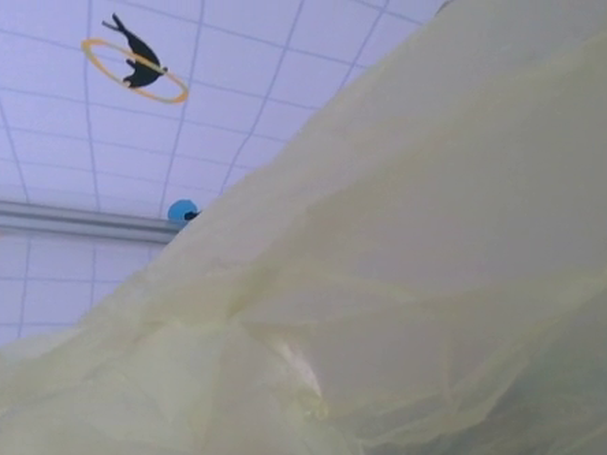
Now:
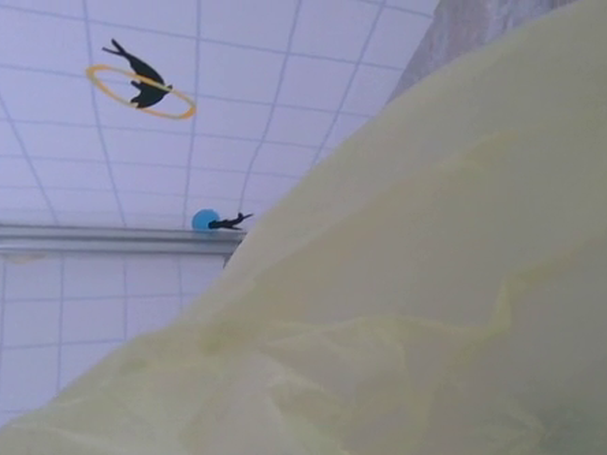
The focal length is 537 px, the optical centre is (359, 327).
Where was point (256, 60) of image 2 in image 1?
[254, 51]
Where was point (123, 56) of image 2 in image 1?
[122, 33]
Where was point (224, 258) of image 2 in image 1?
hidden
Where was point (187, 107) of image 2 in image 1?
[180, 91]
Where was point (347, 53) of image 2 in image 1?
[344, 54]
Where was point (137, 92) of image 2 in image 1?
[131, 71]
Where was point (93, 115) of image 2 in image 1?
[83, 90]
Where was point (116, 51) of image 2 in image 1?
[116, 27]
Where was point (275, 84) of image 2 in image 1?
[270, 77]
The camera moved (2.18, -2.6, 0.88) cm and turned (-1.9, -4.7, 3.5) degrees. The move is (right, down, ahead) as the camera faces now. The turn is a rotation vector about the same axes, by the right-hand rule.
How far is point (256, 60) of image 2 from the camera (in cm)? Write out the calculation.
In image 1: (254, 51)
Lens distortion: small
With the camera's turn undone = (254, 51) rotated by (1.9, 4.7, -3.5) degrees = (280, 38)
Shift in x = 280 - 256 = 24 px
Pixels from centre = 280 - 359 = -79 px
Depth = (focal length * move right - pixels from centre * move ahead) / shift = (537 * 2.18 - (-79) * 0.88) / 24 = (1170.66 - (-69.52)) / 24 = 1240.18 / 24 = 51.7 cm
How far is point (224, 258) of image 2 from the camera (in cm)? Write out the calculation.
In image 1: hidden, so can't triangulate
Estimated depth ~ 87.4 cm
